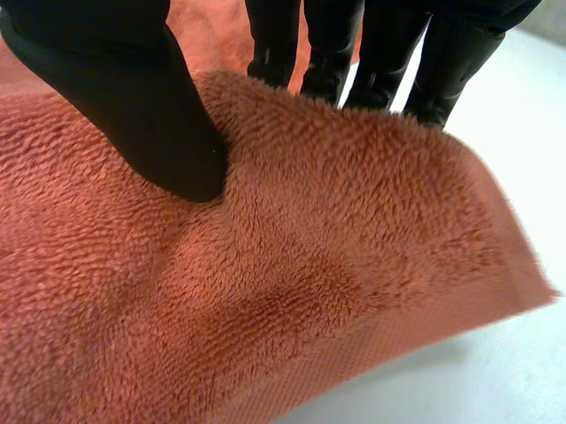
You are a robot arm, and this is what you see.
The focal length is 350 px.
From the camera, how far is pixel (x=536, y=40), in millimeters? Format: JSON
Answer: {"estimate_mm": 531}
